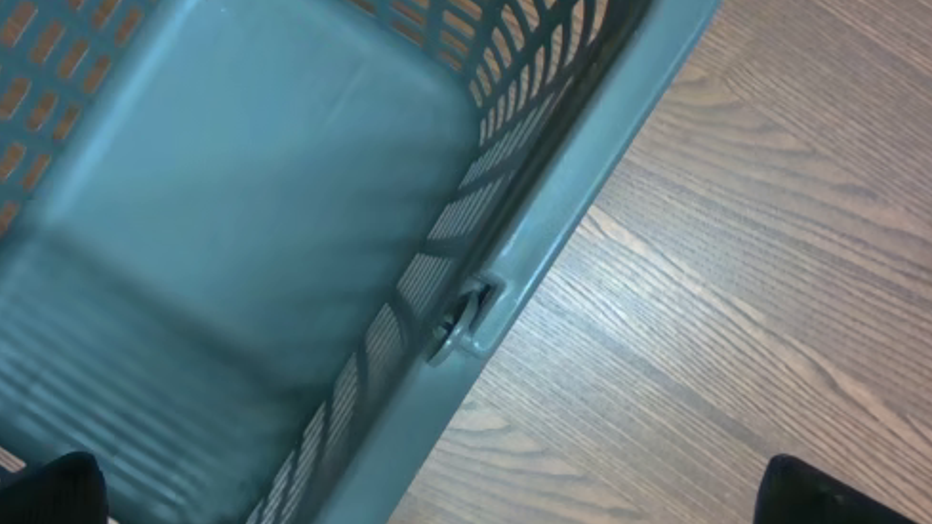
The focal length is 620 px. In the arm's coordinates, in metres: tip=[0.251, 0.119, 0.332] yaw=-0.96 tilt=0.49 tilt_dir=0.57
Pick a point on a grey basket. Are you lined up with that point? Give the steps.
Grey basket: pixel (307, 115)
Where the gripper would land: (412, 406)
Gap right in the picture ≈ -0.069 m
Gap up in the picture ≈ 0.149 m
Picture right, in the arm's axes = (cos(yaw), sin(yaw)) = (cos(-0.96), sin(-0.96)) = (0.574, -0.819)
Picture up, in the arm's axes = (-sin(yaw), cos(yaw)) = (0.819, 0.574)
Move = gap right * picture right + gap up * picture up = -0.069 * (0.574, -0.819) + 0.149 * (0.819, 0.574) = (0.082, 0.142) m
Target = tip + move = (0.251, 0.119) + (0.082, 0.142) = (0.333, 0.261) m
Length of the move = sqrt(0.082^2 + 0.142^2) = 0.164 m
Lined up (within 0.02 m)? 0.164 >= 0.02, so no
